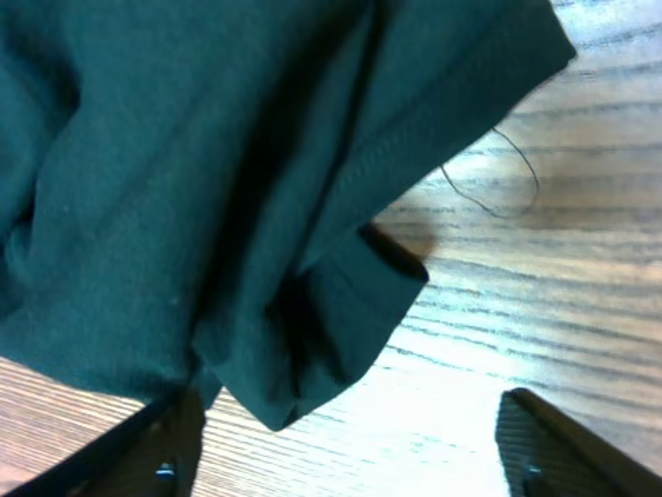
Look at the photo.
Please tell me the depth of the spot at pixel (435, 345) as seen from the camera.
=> The spot at pixel (435, 345) has a depth from the camera of 15.0 cm.
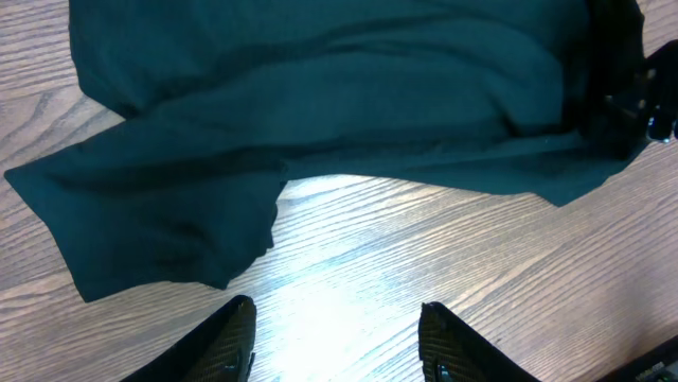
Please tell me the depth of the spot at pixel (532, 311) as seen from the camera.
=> The spot at pixel (532, 311) has a depth from the camera of 38.9 cm.
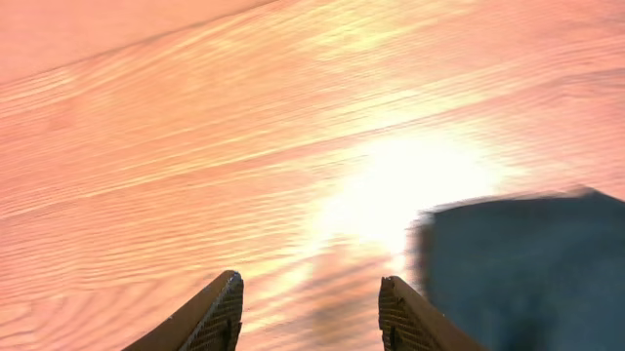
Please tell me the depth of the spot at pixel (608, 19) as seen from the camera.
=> The spot at pixel (608, 19) has a depth from the camera of 24.6 cm.
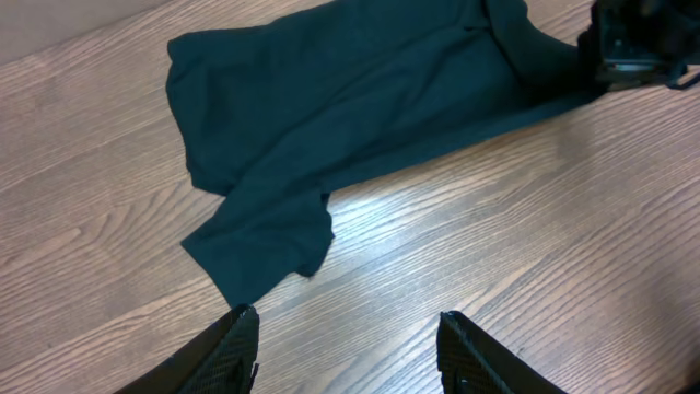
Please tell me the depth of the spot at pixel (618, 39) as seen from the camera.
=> The spot at pixel (618, 39) has a depth from the camera of 29.2 cm.
